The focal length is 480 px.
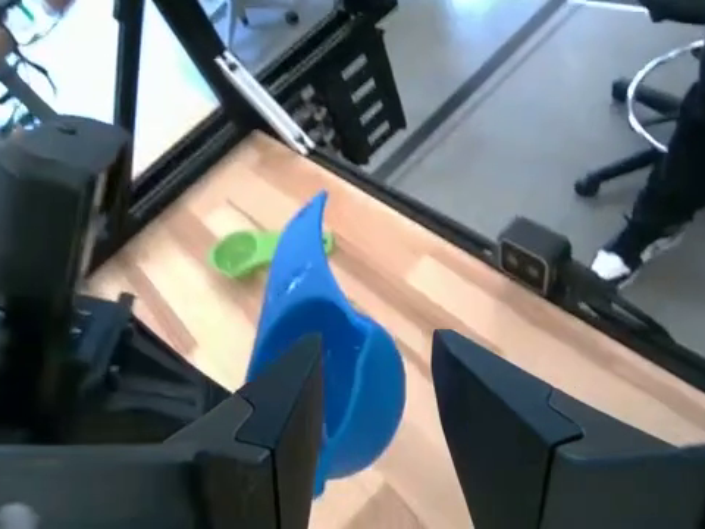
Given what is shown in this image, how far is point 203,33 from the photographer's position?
22.59 inches

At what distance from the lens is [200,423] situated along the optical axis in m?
0.063

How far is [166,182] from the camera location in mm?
676

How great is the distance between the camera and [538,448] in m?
0.062

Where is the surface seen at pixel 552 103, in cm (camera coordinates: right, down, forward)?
(69.9, -56.2, 169.1)

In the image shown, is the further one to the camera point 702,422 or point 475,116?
point 475,116

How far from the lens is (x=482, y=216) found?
1.476 m

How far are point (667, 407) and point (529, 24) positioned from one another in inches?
84.08

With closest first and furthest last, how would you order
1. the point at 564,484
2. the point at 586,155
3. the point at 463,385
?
the point at 564,484 → the point at 463,385 → the point at 586,155

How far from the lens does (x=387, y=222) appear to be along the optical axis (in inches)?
20.34

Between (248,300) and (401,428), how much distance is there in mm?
226

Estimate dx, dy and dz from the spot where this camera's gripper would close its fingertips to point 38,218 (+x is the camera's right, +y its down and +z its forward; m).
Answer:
(-0.091, -0.033, 0.016)

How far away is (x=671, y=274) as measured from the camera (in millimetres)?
1226

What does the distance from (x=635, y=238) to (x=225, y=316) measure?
107.6 centimetres

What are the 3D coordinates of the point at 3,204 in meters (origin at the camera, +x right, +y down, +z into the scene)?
(-0.095, -0.016, 0.124)

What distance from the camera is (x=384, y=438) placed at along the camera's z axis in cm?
17.0

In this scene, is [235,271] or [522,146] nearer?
[235,271]

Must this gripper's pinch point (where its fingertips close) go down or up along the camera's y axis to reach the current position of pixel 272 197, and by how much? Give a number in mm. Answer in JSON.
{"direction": "up", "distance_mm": 107}

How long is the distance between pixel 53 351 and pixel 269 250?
0.398 m

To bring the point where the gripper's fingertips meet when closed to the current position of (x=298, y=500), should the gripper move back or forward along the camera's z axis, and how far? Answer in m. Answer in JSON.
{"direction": "back", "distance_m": 0.035}

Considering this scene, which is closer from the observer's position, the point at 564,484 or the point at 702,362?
the point at 564,484

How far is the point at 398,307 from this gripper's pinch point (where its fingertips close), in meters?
0.337

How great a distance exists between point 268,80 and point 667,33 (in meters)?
1.711

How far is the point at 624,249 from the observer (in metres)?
1.210

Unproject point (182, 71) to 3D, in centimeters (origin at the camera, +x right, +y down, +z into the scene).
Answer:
(-23.7, -27.0, 65.3)

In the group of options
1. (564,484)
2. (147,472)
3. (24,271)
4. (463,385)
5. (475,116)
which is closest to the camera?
(147,472)
